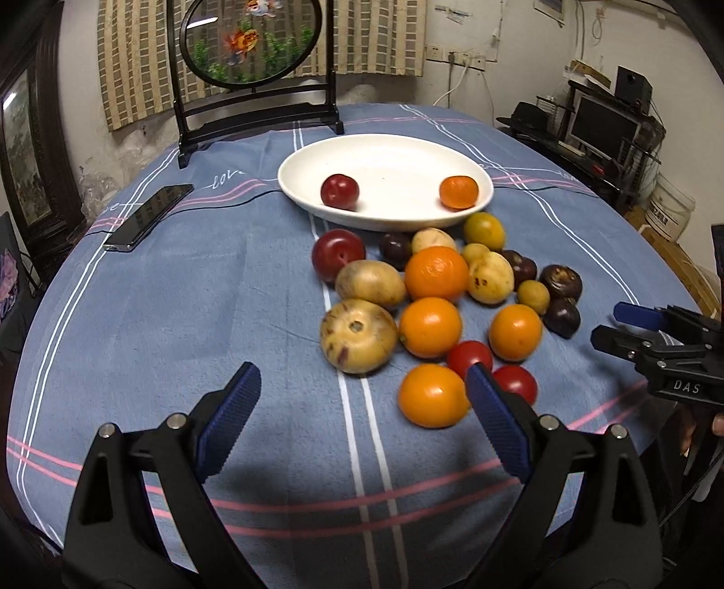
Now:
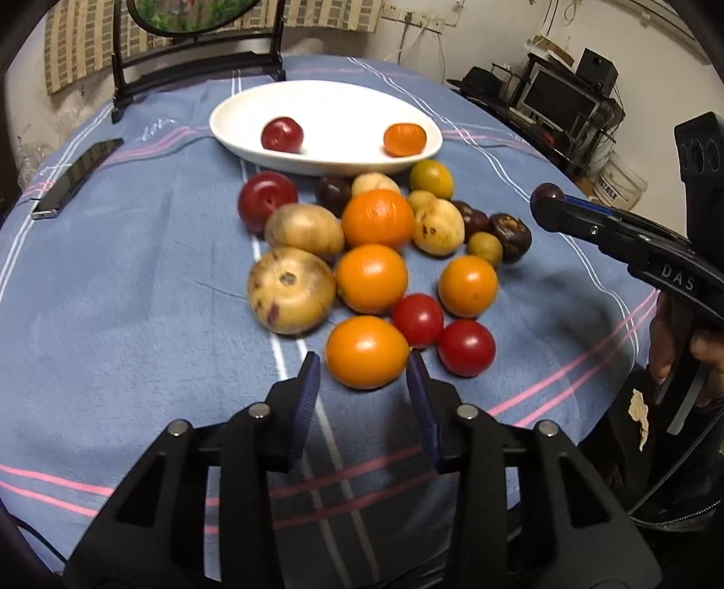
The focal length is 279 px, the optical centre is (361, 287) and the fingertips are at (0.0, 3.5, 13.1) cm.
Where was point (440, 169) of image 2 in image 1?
[492, 221]
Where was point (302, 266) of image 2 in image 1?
[368, 316]
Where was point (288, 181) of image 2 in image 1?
[357, 238]
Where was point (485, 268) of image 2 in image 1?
[530, 316]
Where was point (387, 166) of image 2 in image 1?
[442, 221]
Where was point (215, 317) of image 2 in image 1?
[288, 357]
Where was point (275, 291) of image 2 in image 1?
[345, 336]
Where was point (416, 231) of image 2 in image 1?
[470, 283]
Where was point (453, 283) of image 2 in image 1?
[502, 330]
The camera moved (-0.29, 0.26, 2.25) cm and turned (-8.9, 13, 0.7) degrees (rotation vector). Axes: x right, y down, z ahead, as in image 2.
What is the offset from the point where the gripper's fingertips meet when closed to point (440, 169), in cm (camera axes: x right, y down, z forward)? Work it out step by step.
Match in image 1: (492, 221)
Lens distortion: too large to triangulate
Depth by eye ≈ 21.5 cm
Right of the camera ≈ 6.7 cm
Down from the camera ≈ -10.0 cm
From the fingertips = (right, down, depth) - fingertips = (6.7, -10.0, 21.5) - (0.0, 3.5, 13.1) = (6.7, -13.5, 8.4) cm
Between the fingers? no
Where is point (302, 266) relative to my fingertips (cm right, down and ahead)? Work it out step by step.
Match in image 1: (368, 316)
Lens distortion: small
Without the rotation = (368, 316) rotated by (8.9, -13, -0.7) degrees = (304, 273)
Parallax in y = 273 - 266 = 7 px, too small to triangulate
Depth by eye ≈ 13.5 cm
Right of the camera = (x - centre x) * depth / focal length = (302 - 361) * 13.5 / 279 = -2.9 cm
Down from the camera = (y - centre y) * depth / focal length = (266 - 287) * 13.5 / 279 = -1.0 cm
From the fingertips = (right, down, depth) - fingertips = (-2.9, -1.0, 13.5) - (0.0, 3.5, 13.1) = (-2.9, -4.5, 0.4) cm
Between the fingers? no
